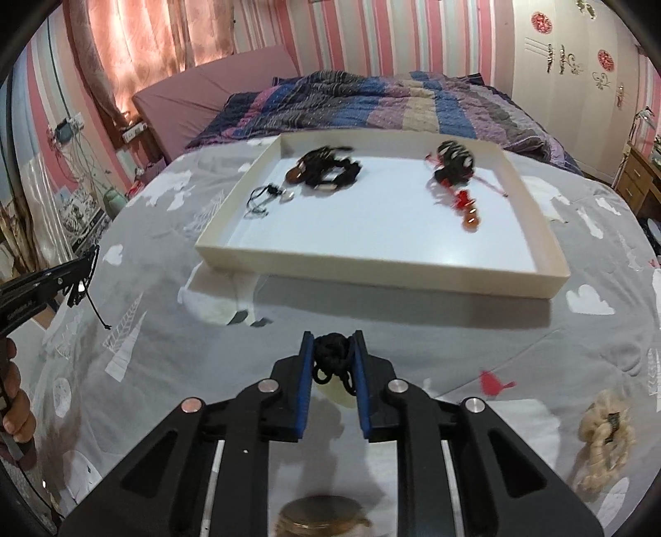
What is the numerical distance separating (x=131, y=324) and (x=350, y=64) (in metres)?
2.976

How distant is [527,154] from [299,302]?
1.153 meters

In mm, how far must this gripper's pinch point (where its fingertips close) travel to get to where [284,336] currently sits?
64

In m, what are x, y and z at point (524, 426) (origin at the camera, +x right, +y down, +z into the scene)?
(0.131, 0.106, 0.111)

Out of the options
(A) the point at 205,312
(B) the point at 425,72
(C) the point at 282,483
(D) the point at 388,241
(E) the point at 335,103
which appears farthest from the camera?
(B) the point at 425,72

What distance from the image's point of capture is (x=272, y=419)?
6.2 centimetres

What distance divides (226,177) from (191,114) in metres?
1.452

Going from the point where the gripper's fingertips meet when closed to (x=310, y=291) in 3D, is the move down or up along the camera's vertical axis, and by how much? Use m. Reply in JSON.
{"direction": "up", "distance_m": 0.021}

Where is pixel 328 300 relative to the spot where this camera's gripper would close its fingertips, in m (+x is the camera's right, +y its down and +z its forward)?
(-0.003, -0.014, 0.067)

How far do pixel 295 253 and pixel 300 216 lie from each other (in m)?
0.090

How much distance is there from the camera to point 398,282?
7.40 inches

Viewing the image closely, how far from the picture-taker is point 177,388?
16.0 cm

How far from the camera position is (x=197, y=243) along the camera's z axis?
0.684ft

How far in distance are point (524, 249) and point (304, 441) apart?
25.5 cm

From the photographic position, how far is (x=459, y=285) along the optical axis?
0.176m

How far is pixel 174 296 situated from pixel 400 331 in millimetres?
211

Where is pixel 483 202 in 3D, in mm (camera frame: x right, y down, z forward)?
(175, -80, 248)

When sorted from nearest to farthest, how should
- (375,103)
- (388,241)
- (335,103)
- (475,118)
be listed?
(388,241) → (475,118) → (375,103) → (335,103)

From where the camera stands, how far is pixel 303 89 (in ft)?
4.686

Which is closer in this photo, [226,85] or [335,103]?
[335,103]

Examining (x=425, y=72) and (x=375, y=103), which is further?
(x=425, y=72)

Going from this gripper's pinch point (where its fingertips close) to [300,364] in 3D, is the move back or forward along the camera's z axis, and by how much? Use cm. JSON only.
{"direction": "back", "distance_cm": 4.2}

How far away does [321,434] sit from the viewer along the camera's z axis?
13.5 centimetres

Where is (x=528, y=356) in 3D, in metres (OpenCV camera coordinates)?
(0.148, 0.064, 0.142)

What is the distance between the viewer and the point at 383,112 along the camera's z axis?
3.362ft

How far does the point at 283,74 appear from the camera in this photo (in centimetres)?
203.1

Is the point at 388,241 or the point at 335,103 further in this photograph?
the point at 335,103
